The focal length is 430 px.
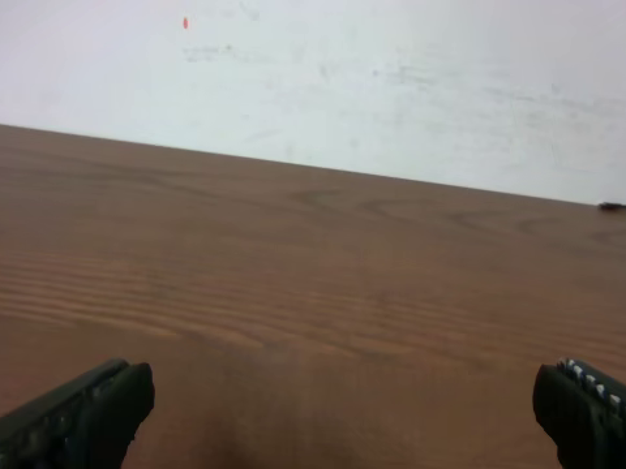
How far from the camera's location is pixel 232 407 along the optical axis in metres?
0.276

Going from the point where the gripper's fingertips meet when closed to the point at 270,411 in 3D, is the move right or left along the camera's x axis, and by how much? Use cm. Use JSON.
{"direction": "left", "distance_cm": 3.4}

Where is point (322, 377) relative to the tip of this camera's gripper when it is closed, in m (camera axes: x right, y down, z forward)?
(0.001, 0.068, 0.207)

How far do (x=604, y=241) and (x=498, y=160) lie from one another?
17.7 centimetres

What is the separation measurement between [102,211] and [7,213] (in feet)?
0.276

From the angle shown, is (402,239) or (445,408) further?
(402,239)

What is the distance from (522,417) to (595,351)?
0.119 meters

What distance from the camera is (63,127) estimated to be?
0.622 meters

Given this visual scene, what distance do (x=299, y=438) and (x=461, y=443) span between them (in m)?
0.105

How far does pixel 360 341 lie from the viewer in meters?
0.335

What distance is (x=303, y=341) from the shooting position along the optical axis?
32.9cm

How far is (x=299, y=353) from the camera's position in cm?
31.9

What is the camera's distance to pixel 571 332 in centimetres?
36.4

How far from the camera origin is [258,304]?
0.361 metres

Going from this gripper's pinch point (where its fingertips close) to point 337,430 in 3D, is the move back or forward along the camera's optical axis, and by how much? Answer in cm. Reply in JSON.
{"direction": "forward", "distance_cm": 17.3}

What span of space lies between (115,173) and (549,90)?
57.0cm

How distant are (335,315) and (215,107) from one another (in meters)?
0.369

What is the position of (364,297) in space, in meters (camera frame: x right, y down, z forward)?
(0.047, 0.057, 0.381)

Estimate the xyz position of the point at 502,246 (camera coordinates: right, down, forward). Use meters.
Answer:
(0.224, 0.015, 0.483)

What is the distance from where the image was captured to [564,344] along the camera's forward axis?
35.2cm

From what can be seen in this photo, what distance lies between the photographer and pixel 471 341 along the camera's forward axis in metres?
0.345

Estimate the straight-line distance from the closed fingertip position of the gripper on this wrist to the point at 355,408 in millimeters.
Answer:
206

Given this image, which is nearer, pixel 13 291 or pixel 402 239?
pixel 13 291

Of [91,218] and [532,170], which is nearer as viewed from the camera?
[91,218]

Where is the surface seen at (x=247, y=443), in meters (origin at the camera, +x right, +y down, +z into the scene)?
(-0.039, 0.126, 0.257)

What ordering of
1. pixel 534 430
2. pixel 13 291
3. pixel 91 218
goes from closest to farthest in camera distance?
1. pixel 534 430
2. pixel 13 291
3. pixel 91 218

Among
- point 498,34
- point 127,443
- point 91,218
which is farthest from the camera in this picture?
point 498,34
